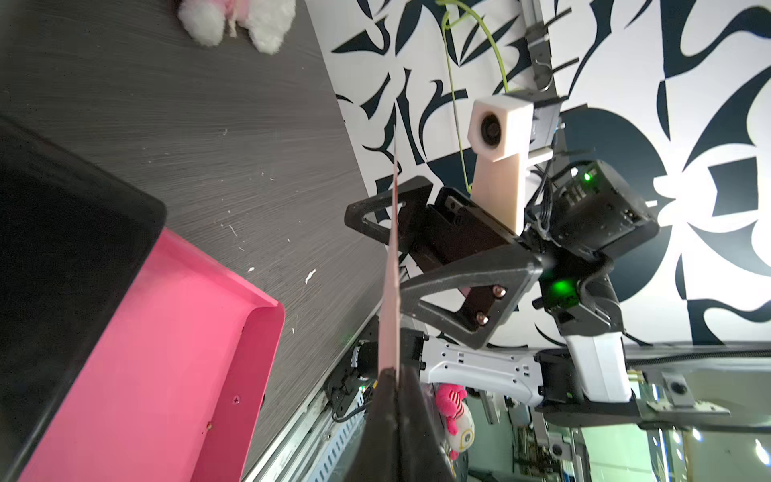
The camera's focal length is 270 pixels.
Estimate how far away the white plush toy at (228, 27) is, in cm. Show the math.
Real size ≈ 15.8 cm
Edges: (184, 27), (290, 27)
Apparent size = 290 - 184 = 106 px
Depth = focal length × real size / apparent size = 270 × 15.8 / 106 = 40.2 cm
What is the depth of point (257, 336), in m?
0.290
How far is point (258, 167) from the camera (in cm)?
43.3
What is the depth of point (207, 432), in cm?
26.0
